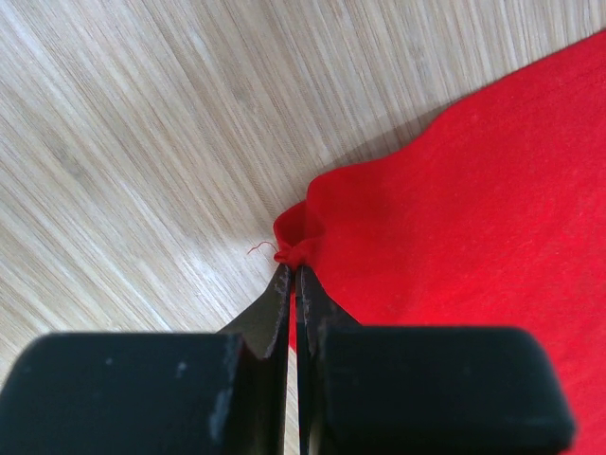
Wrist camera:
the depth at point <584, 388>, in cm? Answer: 24.1 cm
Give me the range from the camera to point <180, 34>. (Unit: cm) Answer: 12.8 cm
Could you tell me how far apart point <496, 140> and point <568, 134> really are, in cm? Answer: 3.4 cm
